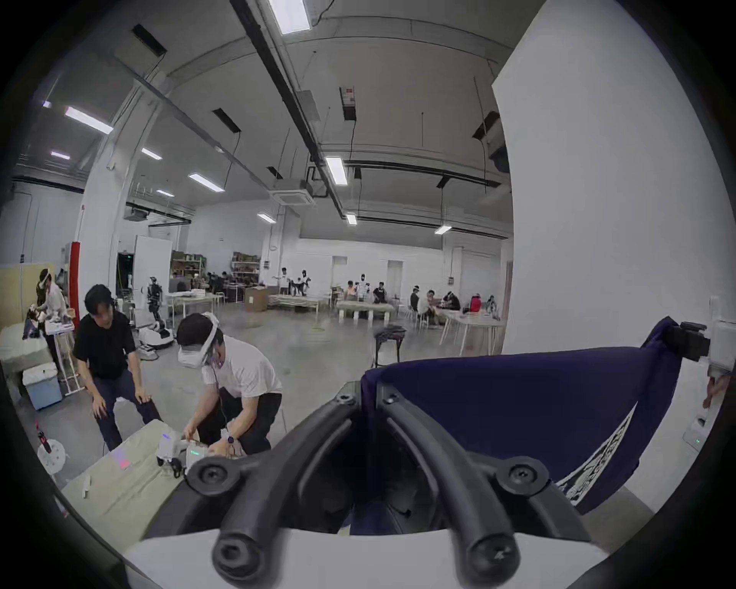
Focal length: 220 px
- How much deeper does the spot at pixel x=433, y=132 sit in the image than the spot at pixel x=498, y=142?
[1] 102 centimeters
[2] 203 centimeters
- 2
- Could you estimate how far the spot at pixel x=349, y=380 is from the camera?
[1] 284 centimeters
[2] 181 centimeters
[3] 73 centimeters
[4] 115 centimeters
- 1
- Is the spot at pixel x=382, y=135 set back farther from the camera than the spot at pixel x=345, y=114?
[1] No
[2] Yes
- 2
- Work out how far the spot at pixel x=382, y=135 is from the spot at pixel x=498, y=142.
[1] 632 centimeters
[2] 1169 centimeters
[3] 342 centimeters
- 3
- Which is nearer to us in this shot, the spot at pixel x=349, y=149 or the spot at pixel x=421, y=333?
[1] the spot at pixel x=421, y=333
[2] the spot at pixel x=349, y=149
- 2
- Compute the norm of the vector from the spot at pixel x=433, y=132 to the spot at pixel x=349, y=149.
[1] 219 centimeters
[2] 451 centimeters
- 1
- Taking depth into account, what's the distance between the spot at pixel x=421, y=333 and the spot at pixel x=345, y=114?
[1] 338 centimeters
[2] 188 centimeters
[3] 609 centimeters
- 3
